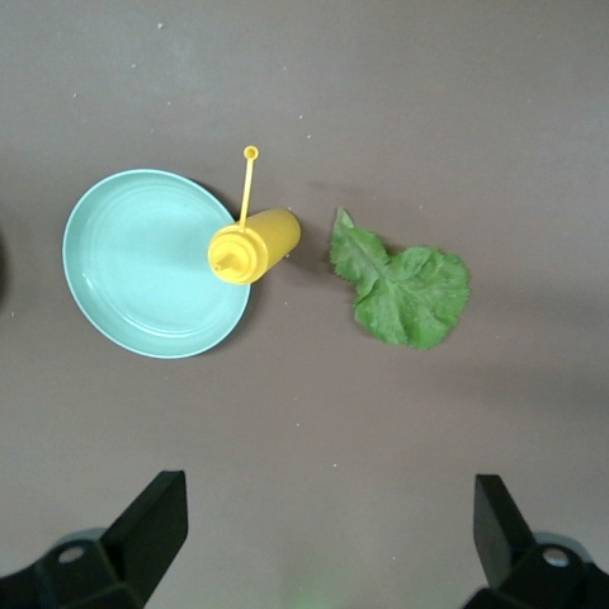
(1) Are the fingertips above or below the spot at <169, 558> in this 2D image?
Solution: In the 2D image, the fingertips are above the spot at <169, 558>.
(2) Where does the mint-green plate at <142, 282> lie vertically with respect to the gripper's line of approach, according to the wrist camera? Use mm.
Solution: A correction of 43 mm up.
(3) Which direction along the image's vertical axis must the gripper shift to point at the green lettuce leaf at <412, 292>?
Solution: The answer is up.
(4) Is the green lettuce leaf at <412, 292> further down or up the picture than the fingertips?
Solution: The green lettuce leaf at <412, 292> is further up in the picture.
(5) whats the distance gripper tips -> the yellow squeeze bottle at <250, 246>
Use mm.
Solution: 241 mm, roughly.
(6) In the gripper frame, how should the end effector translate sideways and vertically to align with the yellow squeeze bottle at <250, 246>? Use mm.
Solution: It's 74 mm to the left and 80 mm up.
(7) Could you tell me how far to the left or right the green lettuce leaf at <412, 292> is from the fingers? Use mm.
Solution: Just about 62 mm to the right.
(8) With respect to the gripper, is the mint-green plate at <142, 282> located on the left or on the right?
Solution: That's left.
